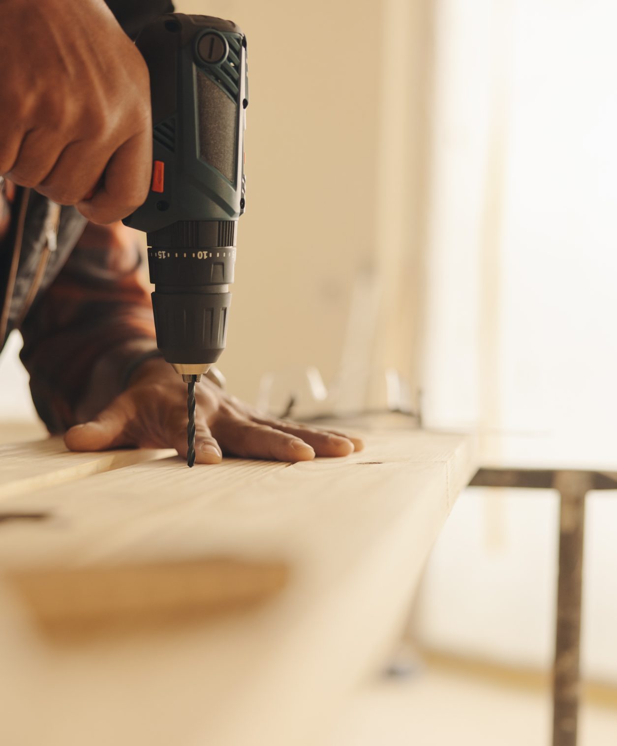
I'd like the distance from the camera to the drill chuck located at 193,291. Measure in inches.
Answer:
Along the camera's viewing axis, the drill chuck located at 193,291 is 37.2 inches out.
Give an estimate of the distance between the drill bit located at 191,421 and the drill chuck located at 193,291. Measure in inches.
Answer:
The segment joining the drill bit located at 191,421 and the drill chuck located at 193,291 has a length of 4.4 inches.
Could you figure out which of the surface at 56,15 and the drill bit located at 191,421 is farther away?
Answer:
For the surface at 56,15 versus the drill bit located at 191,421, the deeper object is the drill bit located at 191,421.
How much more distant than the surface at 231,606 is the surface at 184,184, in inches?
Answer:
Seen from the camera, the surface at 184,184 lies further off than the surface at 231,606 by about 14.2 inches.
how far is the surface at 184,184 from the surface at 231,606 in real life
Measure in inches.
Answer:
The surface at 231,606 and the surface at 184,184 sit about 18.0 inches from each other.
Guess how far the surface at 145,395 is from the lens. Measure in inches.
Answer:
Measured from the camera, the surface at 145,395 is 41.6 inches away.
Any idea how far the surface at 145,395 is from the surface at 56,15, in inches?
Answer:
Going straight from the surface at 145,395 to the surface at 56,15 covers 14.5 inches.
